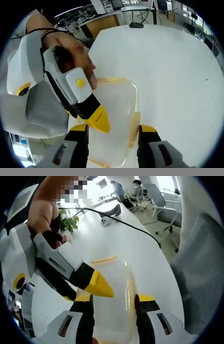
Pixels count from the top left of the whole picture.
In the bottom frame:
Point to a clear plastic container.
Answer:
[113,291]

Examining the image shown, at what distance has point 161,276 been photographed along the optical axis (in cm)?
16.4

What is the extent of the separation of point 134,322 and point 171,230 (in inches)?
58.56

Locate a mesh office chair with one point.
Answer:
(203,267)

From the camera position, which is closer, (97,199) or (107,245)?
(107,245)

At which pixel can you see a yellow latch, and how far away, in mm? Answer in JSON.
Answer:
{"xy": [130, 287], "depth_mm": 179}

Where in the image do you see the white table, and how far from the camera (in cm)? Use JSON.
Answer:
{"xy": [115, 239], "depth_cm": 31.9}

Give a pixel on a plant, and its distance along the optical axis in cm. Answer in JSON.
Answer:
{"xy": [68, 225], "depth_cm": 45.5}

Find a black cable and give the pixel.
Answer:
(136,228)

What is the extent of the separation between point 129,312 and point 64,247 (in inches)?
7.19

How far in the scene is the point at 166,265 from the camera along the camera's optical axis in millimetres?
174

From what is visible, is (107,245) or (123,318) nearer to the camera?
(123,318)

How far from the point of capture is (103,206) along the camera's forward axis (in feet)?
3.439

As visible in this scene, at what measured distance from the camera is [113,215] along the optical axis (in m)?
0.498

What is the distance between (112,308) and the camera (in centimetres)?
16.2

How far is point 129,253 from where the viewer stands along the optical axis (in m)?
0.248

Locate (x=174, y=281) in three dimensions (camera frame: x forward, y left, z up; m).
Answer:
(0.140, -0.160, -0.055)

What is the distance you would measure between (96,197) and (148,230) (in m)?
4.161

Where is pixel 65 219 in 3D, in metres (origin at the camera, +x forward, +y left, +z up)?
(0.416, 0.378, 0.312)

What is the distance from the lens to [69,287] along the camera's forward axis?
0.119 meters

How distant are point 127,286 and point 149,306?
12.3cm

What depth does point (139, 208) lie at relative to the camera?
88.88 inches
